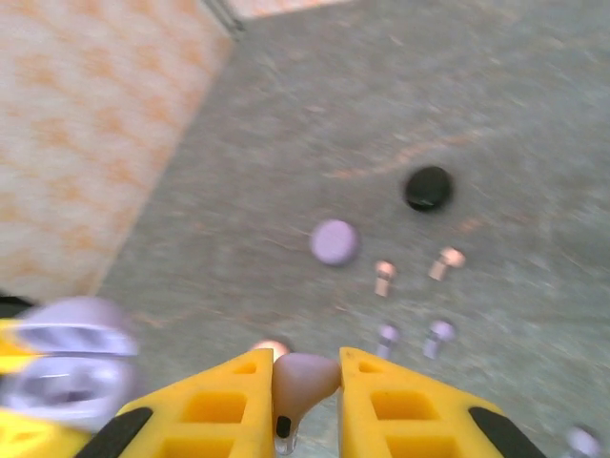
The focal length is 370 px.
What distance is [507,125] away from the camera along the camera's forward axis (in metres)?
0.37

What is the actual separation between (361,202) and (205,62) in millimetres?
566

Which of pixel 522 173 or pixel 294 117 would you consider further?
pixel 294 117

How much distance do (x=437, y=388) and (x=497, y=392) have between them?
26.5cm

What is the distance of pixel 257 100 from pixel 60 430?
1.825 feet

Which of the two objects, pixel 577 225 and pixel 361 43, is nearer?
pixel 577 225

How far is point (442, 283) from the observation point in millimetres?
339

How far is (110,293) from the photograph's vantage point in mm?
605

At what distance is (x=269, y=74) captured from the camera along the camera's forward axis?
24.72 inches

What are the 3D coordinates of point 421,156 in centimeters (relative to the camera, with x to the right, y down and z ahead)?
(12.4, -7.6, 40.7)

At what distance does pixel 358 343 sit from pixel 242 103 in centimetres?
45.4

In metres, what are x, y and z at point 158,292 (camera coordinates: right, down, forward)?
(-0.219, 0.097, 0.542)

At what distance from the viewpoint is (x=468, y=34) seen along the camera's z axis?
1.459ft

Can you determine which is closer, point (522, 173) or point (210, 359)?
point (522, 173)

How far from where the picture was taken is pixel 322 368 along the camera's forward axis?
87 millimetres

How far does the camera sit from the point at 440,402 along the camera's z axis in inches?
2.57

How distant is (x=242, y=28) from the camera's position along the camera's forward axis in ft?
2.64
